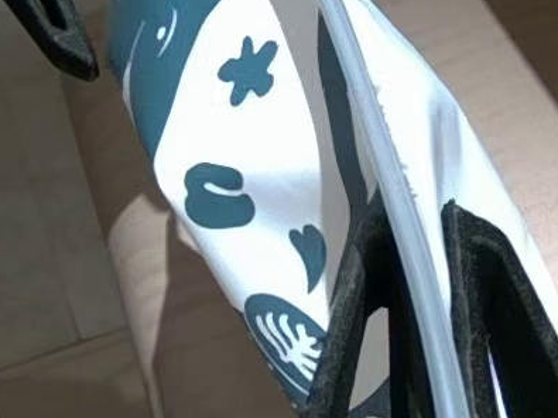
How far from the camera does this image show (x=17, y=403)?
1.14 m

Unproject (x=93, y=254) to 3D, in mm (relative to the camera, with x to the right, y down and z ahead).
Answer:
(-252, 64, 1286)

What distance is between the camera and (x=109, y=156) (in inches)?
16.23

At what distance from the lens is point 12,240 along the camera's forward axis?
51.42 inches

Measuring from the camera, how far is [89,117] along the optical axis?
430 millimetres

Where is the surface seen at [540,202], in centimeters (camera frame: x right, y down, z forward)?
(11.0, -0.3, 37.8)

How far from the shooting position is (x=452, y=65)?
1.405ft

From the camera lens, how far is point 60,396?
1.14m

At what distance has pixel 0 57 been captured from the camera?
155.6 cm

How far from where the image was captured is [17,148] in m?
1.42

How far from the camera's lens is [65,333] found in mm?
1202

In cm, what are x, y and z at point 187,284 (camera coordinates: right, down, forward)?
(-3.5, 3.0, 36.4)
